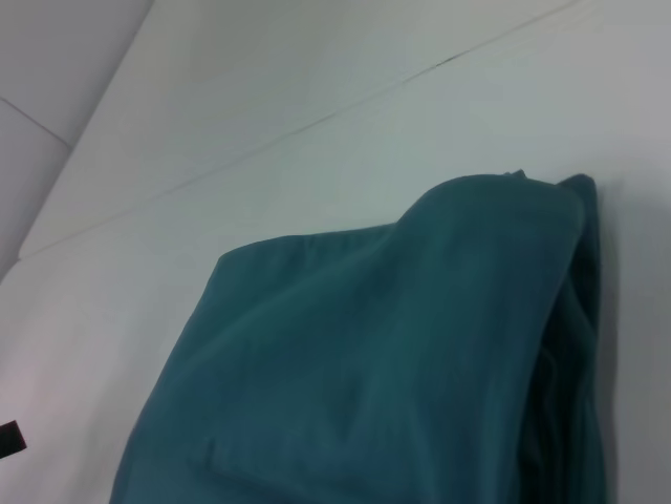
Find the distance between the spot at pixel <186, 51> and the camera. 33.8in
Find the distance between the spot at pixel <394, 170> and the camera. 15.6in
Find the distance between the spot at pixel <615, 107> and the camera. 12.1in
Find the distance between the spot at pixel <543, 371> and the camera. 9.8in
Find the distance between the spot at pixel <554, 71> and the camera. 13.7in
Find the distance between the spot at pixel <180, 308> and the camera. 19.1in
